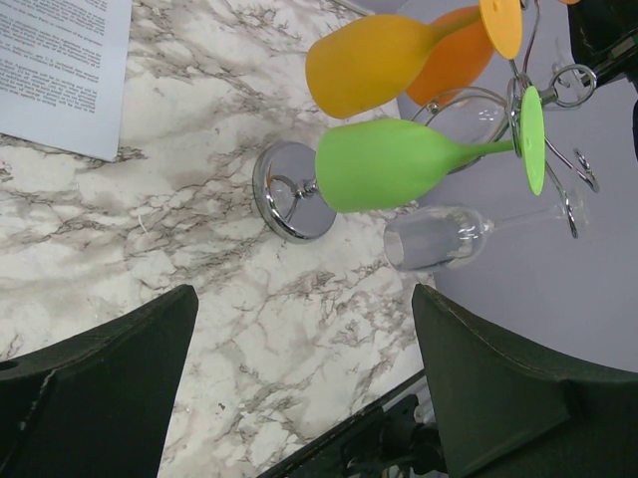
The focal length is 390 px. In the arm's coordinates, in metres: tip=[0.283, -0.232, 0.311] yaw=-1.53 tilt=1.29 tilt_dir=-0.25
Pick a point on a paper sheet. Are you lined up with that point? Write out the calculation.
Paper sheet: pixel (63, 47)
Going straight down, the gripper lands at: (82, 331)
Error right in the picture ≈ -0.062 m
Error up in the picture ≈ 0.268 m
Picture right, in the arm's axes = (cos(yaw), sin(yaw)) = (cos(-1.53), sin(-1.53)) = (0.041, -0.999)
Picture up, in the arm's axes = (-sin(yaw), cos(yaw)) = (0.999, 0.041)
Move = error right × picture right + error up × picture up = -0.062 × (0.041, -0.999) + 0.268 × (0.999, 0.041) = (0.265, 0.073) m
New position = tip + move = (0.283, -0.232) + (0.265, 0.073) = (0.548, -0.159) m
Length of the move = √(0.265² + 0.073²) = 0.275 m
Lined up (within 0.02 m)? 0.275 ≥ 0.02, so no
